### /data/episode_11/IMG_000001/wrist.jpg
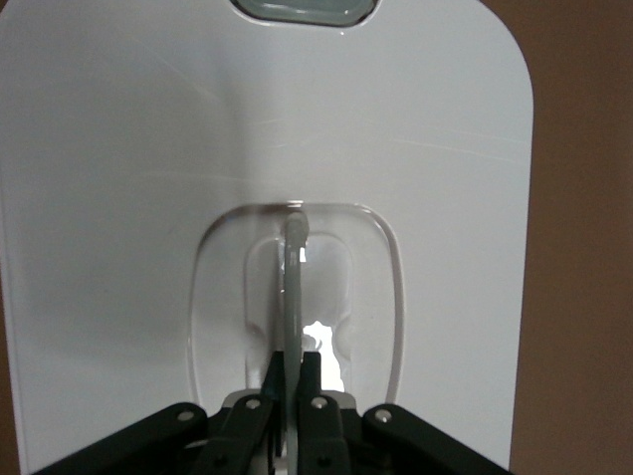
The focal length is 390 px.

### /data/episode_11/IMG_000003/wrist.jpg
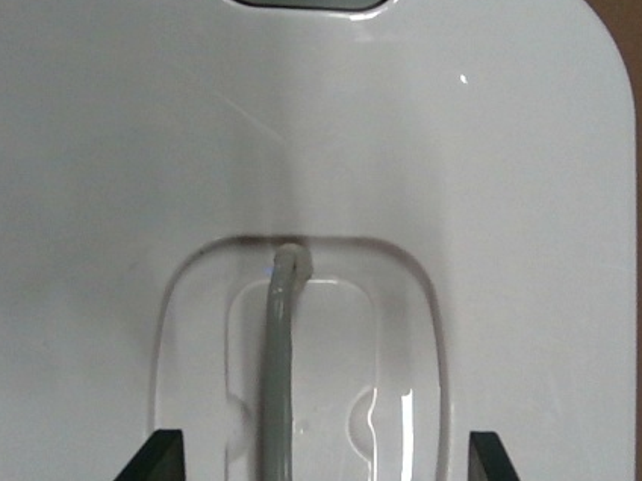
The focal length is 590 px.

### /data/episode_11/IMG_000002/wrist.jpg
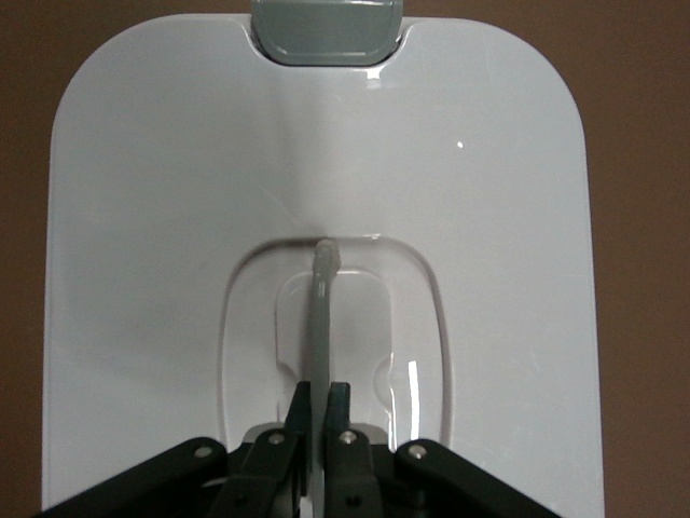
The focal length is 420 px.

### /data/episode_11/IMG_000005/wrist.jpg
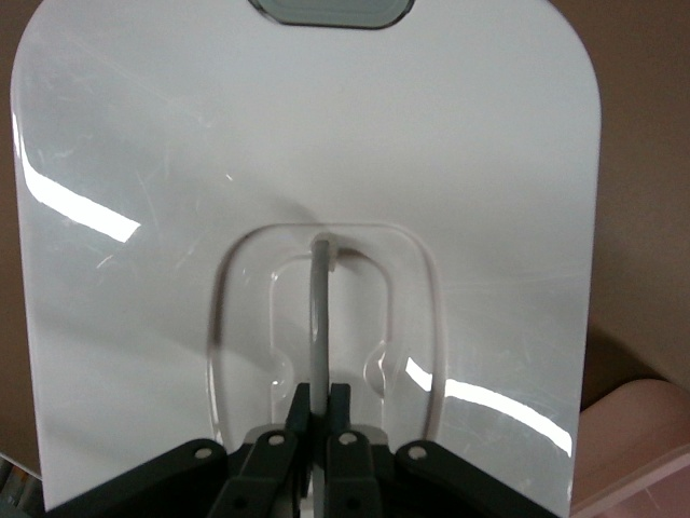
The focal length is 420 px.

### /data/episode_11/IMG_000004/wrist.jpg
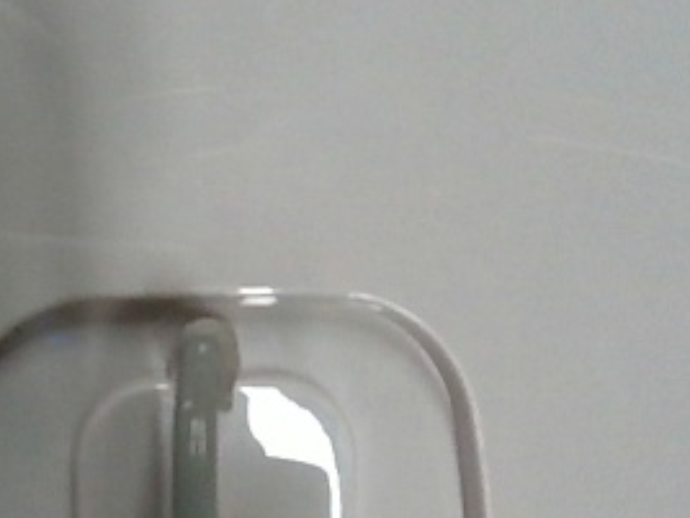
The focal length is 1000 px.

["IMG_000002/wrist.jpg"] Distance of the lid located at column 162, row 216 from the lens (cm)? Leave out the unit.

19.2

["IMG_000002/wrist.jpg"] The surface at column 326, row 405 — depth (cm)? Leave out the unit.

15.7

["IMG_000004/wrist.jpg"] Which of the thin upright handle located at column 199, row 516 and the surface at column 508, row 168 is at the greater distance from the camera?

surface at column 508, row 168

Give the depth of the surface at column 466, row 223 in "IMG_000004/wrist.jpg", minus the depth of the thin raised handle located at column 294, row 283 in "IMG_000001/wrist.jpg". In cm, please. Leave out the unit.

5.0

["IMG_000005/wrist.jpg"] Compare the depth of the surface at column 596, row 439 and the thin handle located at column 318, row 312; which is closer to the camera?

thin handle located at column 318, row 312

